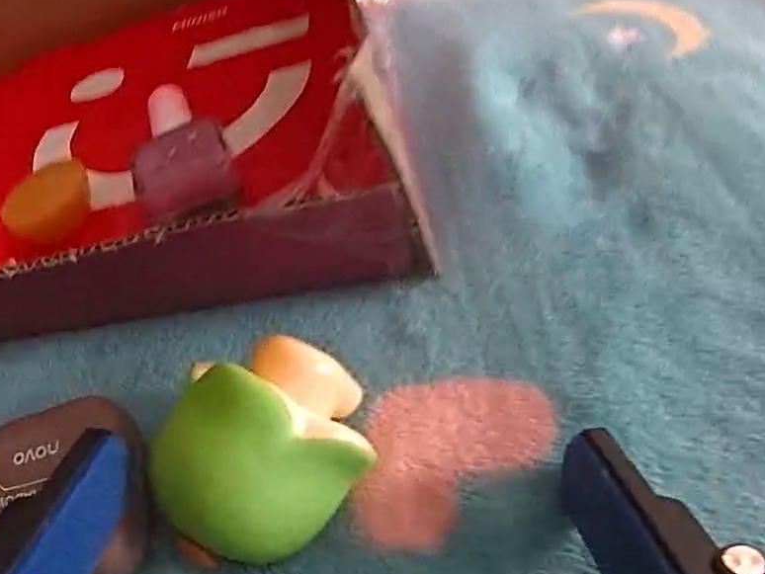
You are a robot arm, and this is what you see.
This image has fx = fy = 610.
Operator: Suppose the arm on whichever side of the frame is closer handles the green toy. Is that the left-side arm?
Robot: yes
Operator: If the image is split into two equal columns numbered 0 and 1 from the right, which holds the green toy, column 0 or column 1?
Robot: column 1
